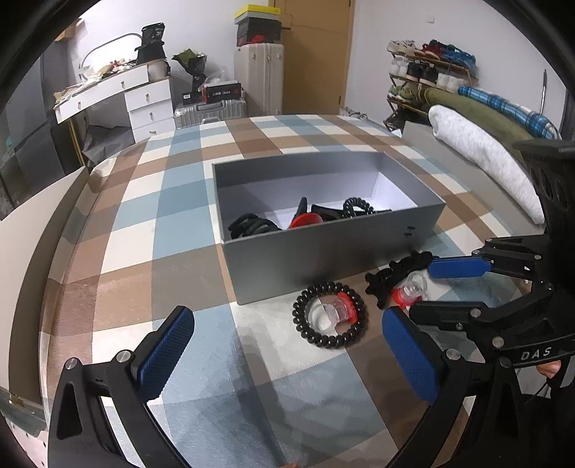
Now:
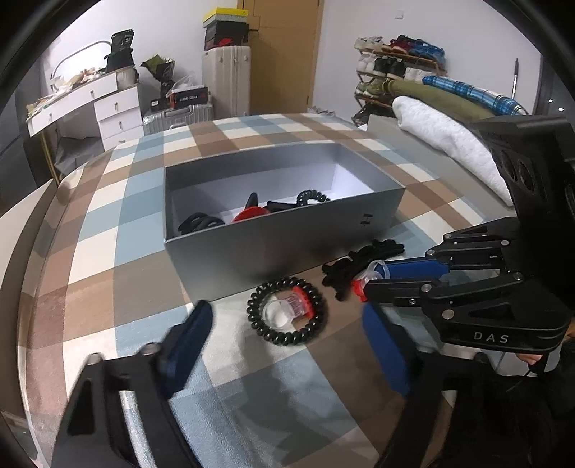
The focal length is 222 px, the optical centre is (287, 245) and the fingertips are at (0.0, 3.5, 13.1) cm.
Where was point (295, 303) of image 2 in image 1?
[341, 308]
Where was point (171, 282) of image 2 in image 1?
[215, 279]
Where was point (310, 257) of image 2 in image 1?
[354, 264]
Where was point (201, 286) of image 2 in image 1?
[251, 286]
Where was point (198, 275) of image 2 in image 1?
[251, 276]
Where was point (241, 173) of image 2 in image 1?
[287, 176]
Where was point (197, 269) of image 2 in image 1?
[251, 270]
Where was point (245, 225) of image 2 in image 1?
[302, 232]
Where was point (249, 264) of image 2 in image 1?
[299, 268]
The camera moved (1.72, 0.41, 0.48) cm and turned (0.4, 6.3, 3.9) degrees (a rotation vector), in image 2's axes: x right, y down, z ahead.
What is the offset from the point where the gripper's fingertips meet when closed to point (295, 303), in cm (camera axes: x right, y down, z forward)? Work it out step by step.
Same point in image 1: (341, 308)
Lens distortion: too large to triangulate
Depth by eye ≈ 14.1 cm
Right of the camera = (x - centre x) × depth / focal length = (295 - 287) × 14.1 / 222 = 0.5 cm
Down from the camera = (y - centre y) × depth / focal length = (303 - 245) × 14.1 / 222 = 3.7 cm
Offset = (right, down, depth) - fingertips = (0.5, 3.7, 14.1) - (0.0, 3.5, 13.1) = (0.5, 0.2, 1.0) cm
Between the fingers? maybe
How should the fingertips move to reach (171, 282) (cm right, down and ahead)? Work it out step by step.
Same point in image 1: (215, 279)
Lens distortion: too large to triangulate
Depth by eye ≈ 15.6 cm
Right of the camera ≈ -9.1 cm
Down from the camera ≈ 2.8 cm
Offset = (right, down, depth) - fingertips = (-9.1, 2.8, 15.6) - (0.0, 3.5, 13.1) = (-9.1, -0.7, 2.5) cm
Between the fingers? no
